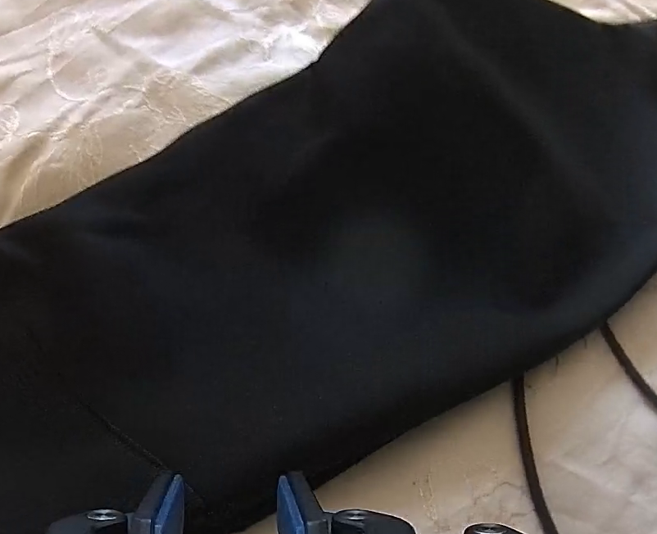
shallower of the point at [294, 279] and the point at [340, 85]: the point at [294, 279]
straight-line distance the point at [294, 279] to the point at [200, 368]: 5.1 centimeters
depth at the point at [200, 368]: 21.8 centimeters
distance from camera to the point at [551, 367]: 23.4 centimeters
